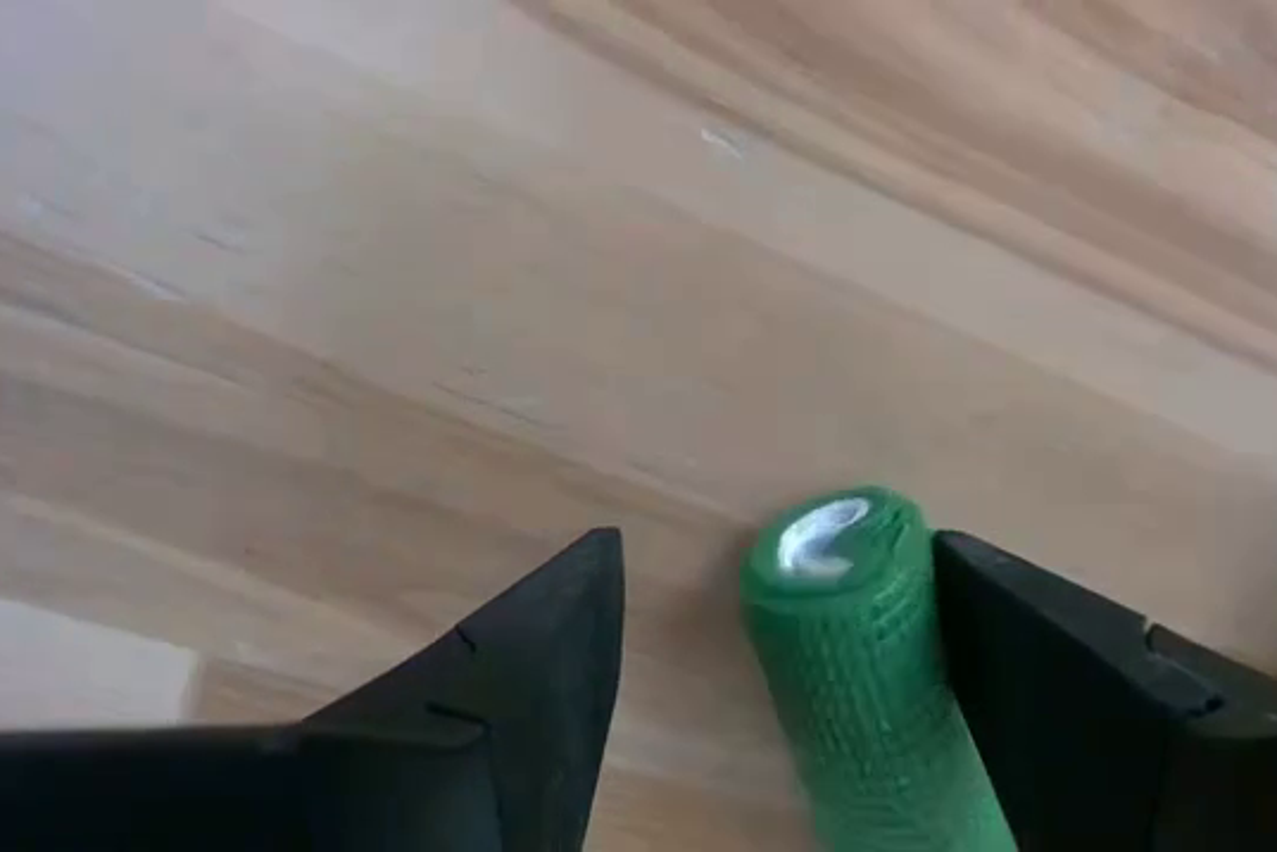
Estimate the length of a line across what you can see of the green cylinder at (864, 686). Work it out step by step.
Actual size ≈ 2.3 cm
Edges: (776, 710), (944, 666)
Size in pixels = √((944 - 776)² + (710 - 666)²) = 174 px
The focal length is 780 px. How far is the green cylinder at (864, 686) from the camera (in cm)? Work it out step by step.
Distance = focal length · actual size / size in pixels = 780 · 2.3 / 174 = 10.3 cm
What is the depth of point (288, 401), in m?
0.107
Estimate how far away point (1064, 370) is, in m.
0.114
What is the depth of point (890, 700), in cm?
9.7
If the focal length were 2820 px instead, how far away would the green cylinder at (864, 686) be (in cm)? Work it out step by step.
Distance = focal length · actual size / size in pixels = 2820 · 2.3 / 174 = 37.3 cm
